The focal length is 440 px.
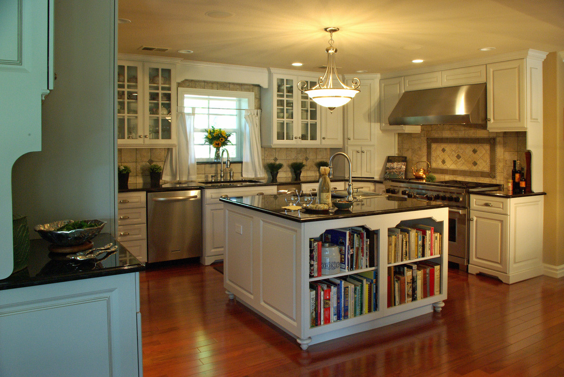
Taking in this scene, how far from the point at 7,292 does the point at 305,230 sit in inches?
69.3

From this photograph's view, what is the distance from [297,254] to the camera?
2.99 m

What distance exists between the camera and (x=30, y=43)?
1.63 meters

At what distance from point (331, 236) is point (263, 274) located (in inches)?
23.7

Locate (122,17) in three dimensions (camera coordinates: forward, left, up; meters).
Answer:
(3.52, 1.28, 1.37)

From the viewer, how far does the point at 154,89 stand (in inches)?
202

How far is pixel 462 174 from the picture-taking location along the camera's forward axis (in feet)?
18.4

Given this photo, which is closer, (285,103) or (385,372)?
(385,372)

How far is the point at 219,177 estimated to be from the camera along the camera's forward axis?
5.86 metres

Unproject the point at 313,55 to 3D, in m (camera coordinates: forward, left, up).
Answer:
(4.93, -0.35, 1.50)

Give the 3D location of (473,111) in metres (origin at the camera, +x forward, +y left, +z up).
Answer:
(4.88, -2.12, 0.85)

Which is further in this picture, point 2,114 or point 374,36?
point 374,36

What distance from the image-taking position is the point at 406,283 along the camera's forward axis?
137 inches

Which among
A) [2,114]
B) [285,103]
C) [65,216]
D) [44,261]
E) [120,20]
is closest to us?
[2,114]

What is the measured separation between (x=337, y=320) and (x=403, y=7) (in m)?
2.34

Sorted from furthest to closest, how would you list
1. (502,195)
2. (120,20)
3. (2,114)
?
1. (502,195)
2. (120,20)
3. (2,114)

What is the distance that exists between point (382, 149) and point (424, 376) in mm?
4065

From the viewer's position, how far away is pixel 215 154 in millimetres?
5820

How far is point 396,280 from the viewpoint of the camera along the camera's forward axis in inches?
135

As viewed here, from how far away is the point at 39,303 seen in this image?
5.55 ft

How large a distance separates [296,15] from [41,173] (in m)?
2.20

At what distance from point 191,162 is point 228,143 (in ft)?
1.99

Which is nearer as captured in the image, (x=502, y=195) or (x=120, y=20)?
(x=120, y=20)
